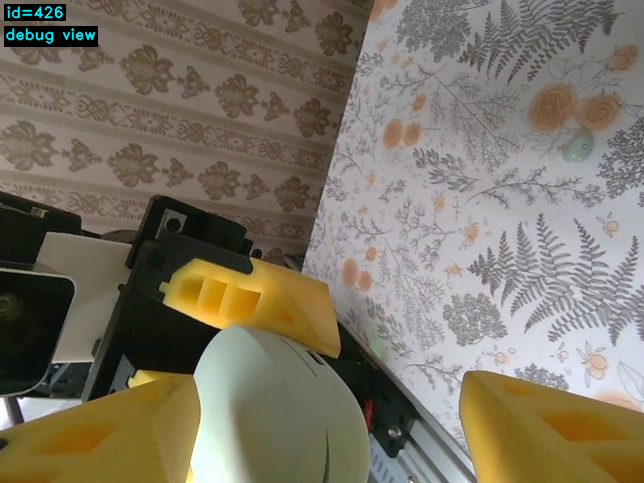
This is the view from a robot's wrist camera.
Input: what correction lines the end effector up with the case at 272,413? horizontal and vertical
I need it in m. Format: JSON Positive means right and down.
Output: {"right_m": -0.014, "down_m": 0.003}
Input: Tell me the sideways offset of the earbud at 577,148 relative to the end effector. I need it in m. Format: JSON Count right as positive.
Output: {"right_m": 0.204}
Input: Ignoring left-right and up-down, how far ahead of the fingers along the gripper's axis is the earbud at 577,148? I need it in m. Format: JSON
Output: {"estimate_m": 0.244}
